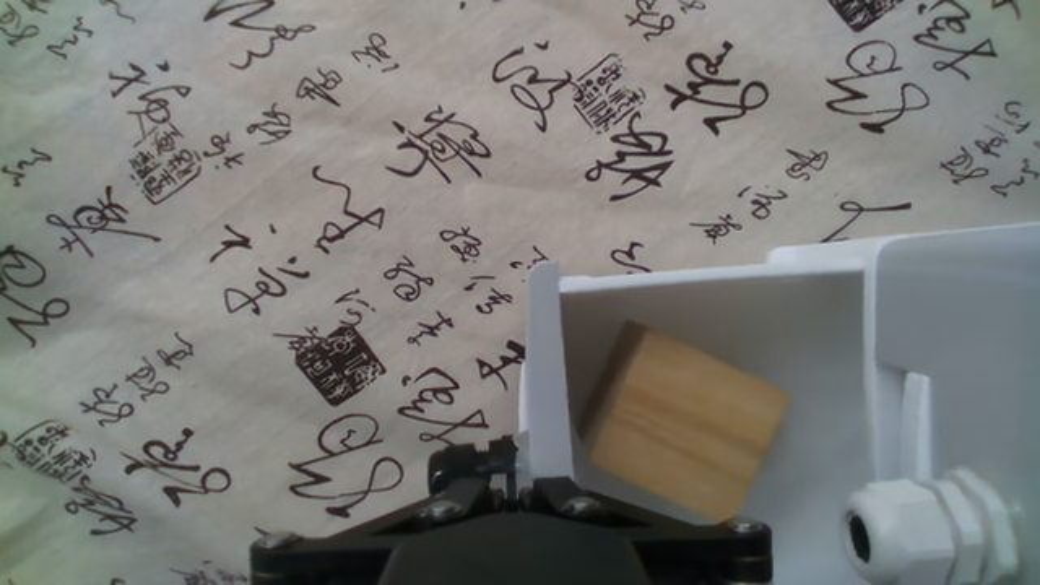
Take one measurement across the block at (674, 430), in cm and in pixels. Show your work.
Actual span ≈ 5.7 cm
Edges: (648, 488), (710, 356)
Apparent span = √((710 - 648)² + (488 - 356)²) = 146 px
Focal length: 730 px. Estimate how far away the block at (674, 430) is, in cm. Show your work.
Depth = focal length · actual span / apparent span = 730 · 5.7 / 146 = 28.5 cm
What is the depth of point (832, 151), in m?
0.350
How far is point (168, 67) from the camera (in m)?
0.332
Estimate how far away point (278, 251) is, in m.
0.337
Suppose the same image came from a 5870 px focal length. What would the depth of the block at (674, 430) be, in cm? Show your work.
Depth = focal length · actual span / apparent span = 5870 · 5.7 / 146 = 229.2 cm
